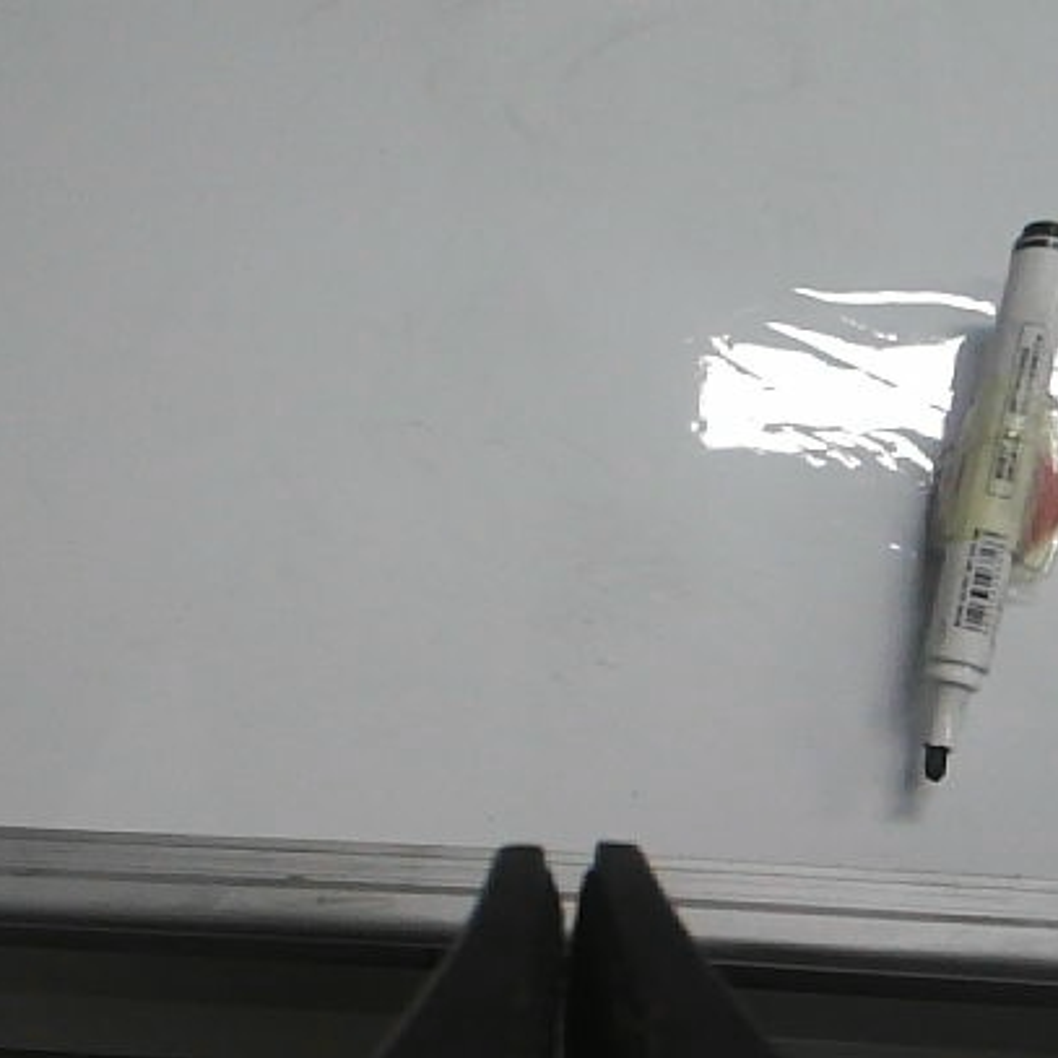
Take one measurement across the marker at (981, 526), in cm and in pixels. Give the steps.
True size ≈ 13.3 cm
Endpoints: (938, 779), (1033, 225)
Size in pixels = √((1033 - 938)² + (779 - 225)²) = 562 px
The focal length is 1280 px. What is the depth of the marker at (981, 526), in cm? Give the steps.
Distance = focal length × true size / size in pixels = 1280 × 13.3 / 562 = 30.3 cm
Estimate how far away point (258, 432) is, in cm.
32.2
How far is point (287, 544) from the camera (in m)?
0.313
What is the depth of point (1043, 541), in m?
0.300
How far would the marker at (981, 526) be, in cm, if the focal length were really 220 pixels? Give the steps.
Distance = focal length × true size / size in pixels = 220 × 13.3 / 562 = 5.2 cm
